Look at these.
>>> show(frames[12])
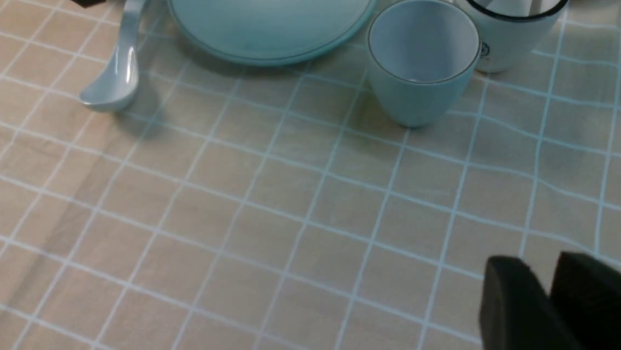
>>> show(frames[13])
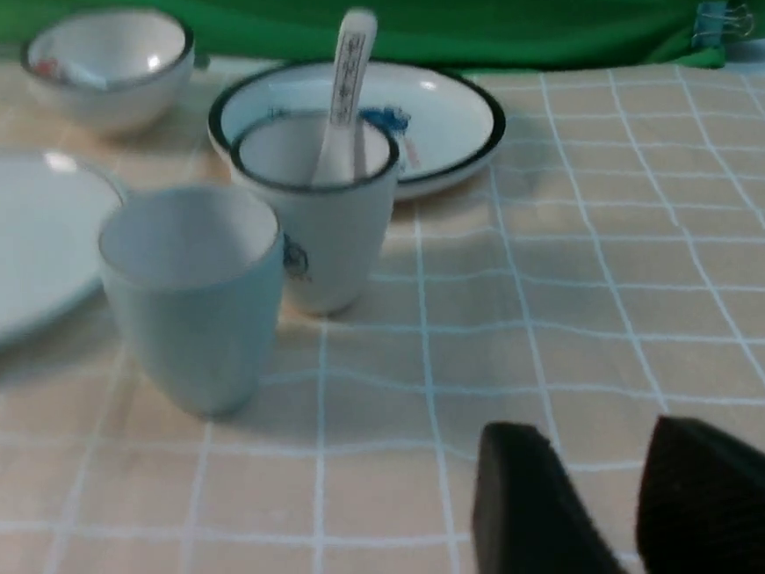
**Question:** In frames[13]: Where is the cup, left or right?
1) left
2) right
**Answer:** 1

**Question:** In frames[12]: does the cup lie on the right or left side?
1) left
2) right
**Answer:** 2

